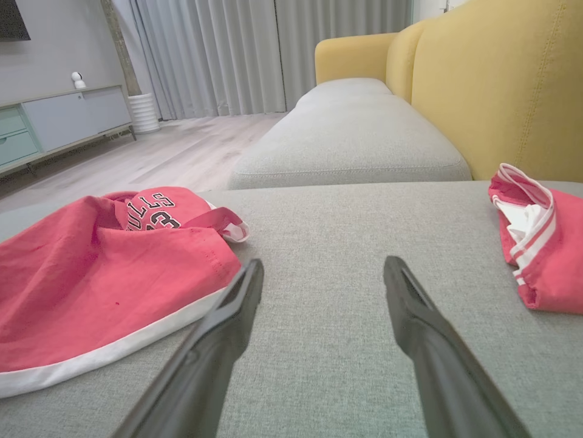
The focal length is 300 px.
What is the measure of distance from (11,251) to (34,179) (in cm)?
254.0

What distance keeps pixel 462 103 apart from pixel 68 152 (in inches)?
125.38

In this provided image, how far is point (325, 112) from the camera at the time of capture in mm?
1085

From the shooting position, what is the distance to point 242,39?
11.766ft

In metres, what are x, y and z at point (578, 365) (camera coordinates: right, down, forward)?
(0.173, 0.088, 0.154)

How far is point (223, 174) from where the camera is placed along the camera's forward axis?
6.020 ft

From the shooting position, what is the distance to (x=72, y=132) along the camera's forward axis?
2.434 metres

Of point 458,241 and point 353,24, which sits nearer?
point 458,241

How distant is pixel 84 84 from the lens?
2.912 metres

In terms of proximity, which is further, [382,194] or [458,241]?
[382,194]

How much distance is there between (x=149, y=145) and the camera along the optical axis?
9.281 feet

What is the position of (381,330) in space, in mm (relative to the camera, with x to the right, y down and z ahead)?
(61, 76, 195)

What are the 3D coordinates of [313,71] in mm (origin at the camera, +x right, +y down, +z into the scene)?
(258, -1713, 3612)

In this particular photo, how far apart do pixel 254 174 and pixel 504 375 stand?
1.991 ft

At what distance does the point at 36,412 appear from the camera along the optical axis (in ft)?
0.608

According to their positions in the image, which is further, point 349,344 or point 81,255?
point 81,255

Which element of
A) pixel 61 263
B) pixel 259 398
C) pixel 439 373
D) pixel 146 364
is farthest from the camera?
pixel 61 263

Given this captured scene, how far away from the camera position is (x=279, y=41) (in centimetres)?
353.7

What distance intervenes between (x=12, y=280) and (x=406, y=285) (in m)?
0.308

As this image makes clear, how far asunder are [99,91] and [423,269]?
10.405 feet

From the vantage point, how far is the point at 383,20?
3276mm

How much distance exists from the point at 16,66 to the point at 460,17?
2.969 m

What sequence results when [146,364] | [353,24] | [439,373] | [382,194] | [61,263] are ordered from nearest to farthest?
[439,373] < [146,364] < [61,263] < [382,194] < [353,24]
